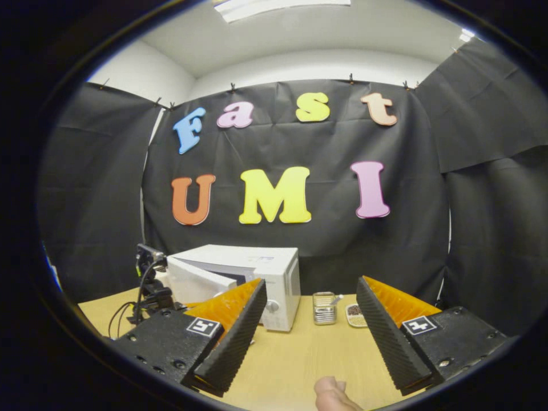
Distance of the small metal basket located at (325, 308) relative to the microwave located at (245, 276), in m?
0.284 m or so.
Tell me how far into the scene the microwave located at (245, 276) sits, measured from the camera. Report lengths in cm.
Depth: 46.6 cm.
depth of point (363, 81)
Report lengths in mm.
Roughly 774 mm from the viewpoint.
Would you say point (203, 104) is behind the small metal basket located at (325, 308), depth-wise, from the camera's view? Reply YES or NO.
YES
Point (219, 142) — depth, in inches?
37.3 in, roughly.
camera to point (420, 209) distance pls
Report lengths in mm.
It's about 633 mm away.
